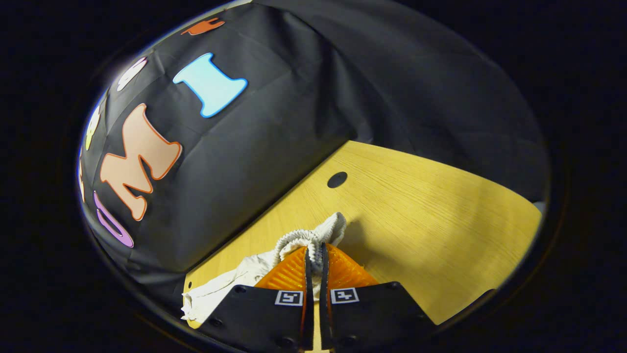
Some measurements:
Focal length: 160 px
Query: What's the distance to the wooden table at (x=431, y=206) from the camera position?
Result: 18.2 centimeters from the camera.
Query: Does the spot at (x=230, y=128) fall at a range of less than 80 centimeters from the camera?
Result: yes
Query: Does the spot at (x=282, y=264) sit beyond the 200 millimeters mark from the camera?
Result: no
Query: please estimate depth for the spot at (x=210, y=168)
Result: Its depth is about 36.9 centimeters.
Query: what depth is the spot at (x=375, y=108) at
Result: Maybe 45.7 centimeters.
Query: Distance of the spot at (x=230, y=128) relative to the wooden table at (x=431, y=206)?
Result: Roughly 48.0 centimeters in a straight line.
